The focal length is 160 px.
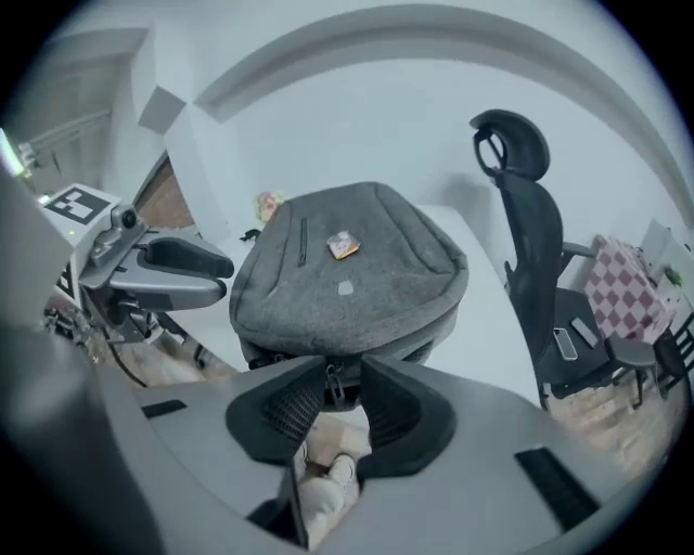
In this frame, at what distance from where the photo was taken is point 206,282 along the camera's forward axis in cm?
11.7

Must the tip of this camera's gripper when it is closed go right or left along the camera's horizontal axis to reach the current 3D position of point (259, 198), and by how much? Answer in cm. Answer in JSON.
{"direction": "left", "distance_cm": 33.2}

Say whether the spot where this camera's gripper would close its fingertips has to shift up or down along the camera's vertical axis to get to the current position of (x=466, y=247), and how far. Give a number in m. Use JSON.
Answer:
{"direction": "up", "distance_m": 0.110}

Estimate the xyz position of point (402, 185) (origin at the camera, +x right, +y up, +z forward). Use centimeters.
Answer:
(26.2, 40.2, 66.7)

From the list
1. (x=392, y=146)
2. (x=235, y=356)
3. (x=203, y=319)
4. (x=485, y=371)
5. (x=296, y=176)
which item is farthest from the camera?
(x=296, y=176)

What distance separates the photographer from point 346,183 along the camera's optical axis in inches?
28.78

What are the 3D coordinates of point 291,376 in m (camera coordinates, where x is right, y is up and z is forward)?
(-0.028, -0.053, 0.075)

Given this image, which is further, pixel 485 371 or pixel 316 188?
pixel 316 188

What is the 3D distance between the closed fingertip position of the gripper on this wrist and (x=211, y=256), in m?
0.151

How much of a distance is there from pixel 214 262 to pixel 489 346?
318mm

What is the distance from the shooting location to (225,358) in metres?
0.195

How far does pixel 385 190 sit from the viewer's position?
366 millimetres

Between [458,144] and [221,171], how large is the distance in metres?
1.200

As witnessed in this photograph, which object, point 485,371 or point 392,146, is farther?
point 392,146

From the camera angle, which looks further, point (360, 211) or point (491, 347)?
point (360, 211)

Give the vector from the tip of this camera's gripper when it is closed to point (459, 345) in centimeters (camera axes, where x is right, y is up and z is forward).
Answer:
(13.9, -2.9, 5.2)

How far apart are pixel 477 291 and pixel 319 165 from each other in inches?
31.88

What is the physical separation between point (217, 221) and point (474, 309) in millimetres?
1252

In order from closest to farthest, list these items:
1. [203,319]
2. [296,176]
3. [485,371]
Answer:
1. [485,371]
2. [203,319]
3. [296,176]

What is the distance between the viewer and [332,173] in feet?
2.345

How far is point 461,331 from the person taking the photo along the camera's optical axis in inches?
6.75

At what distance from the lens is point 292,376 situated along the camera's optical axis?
0.075m

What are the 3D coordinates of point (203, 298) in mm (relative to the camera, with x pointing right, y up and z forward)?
(-121, -21, 113)

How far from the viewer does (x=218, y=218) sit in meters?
0.839

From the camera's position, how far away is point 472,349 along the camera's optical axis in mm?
151

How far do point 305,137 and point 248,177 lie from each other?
441mm

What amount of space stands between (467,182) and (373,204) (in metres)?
0.591
